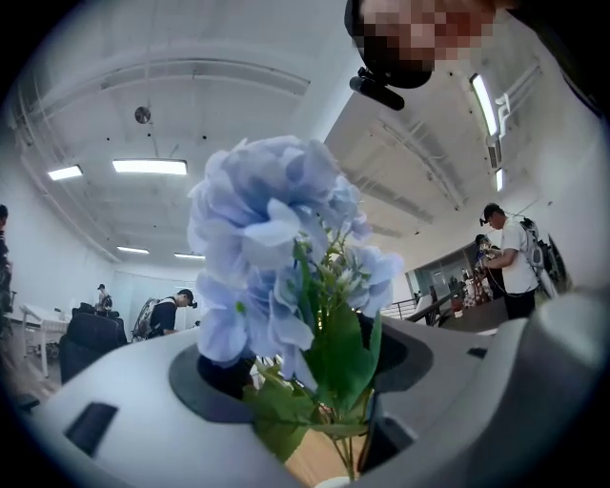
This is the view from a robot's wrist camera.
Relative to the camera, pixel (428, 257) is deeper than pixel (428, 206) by 3.1 feet.
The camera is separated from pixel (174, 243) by 13.2 feet.
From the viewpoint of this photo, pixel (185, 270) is 13.5 feet away.
